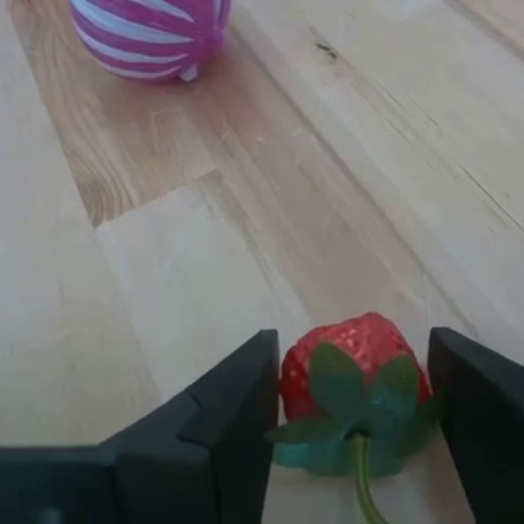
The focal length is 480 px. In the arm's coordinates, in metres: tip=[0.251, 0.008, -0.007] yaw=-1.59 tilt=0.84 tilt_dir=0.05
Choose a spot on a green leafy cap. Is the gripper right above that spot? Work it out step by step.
Green leafy cap: pixel (348, 382)
Spot straight below the gripper: (355, 346)
Error right in the picture ≈ -0.002 m
Error up in the picture ≈ -0.011 m
Picture right, in the arm's axes = (cos(yaw), sin(yaw)) = (cos(-1.59), sin(-1.59)) = (-0.019, -1.000)
Picture up, in the arm's axes = (-sin(yaw), cos(yaw)) = (1.000, -0.019)
Move = error right × picture right + error up × picture up = -0.002 × (-0.019, -1.000) + (-0.011) × (1.000, -0.019) = (-0.011, 0.002) m
Target = tip + move = (0.251, 0.008) + (-0.011, 0.002) = (0.240, 0.010) m
Length of the move = √((-0.011)² + 0.002²) = 0.011 m
Lined up (within 0.02 m)? 0.011 < 0.02, so yes
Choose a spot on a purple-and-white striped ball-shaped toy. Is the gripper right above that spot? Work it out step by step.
Purple-and-white striped ball-shaped toy: pixel (150, 37)
Spot straight below the gripper: (355, 346)
Error right in the picture ≈ -0.060 m
Error up in the picture ≈ 0.097 m
Picture right, in the arm's axes = (cos(yaw), sin(yaw)) = (cos(-1.59), sin(-1.59)) = (-0.019, -1.000)
Picture up, in the arm's axes = (-sin(yaw), cos(yaw)) = (1.000, -0.019)
Move = error right × picture right + error up × picture up = -0.060 × (-0.019, -1.000) + 0.097 × (1.000, -0.019) = (0.098, 0.058) m
Target = tip + move = (0.251, 0.008) + (0.098, 0.058) = (0.349, 0.066) m
Length of the move = √(0.098² + 0.058²) = 0.114 m
Lined up (within 0.02 m)? 0.114 ≥ 0.02, so no
